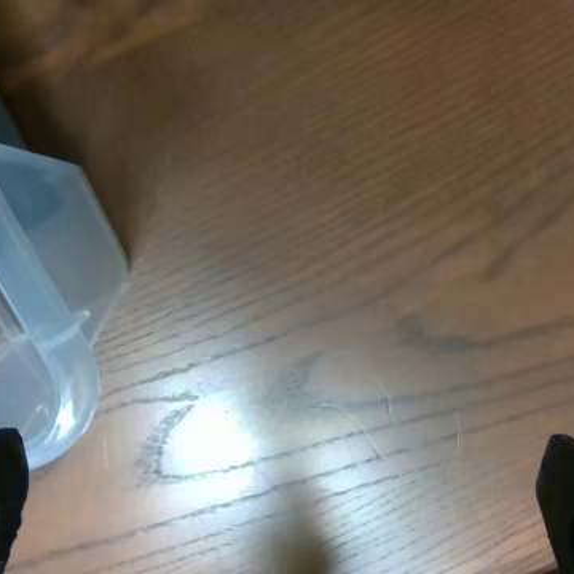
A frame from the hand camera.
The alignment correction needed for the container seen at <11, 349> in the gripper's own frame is 148 mm left and 77 mm down.
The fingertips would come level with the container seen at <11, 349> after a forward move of 166 mm.
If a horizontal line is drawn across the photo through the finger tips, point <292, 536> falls below it.
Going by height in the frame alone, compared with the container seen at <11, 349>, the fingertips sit lower.
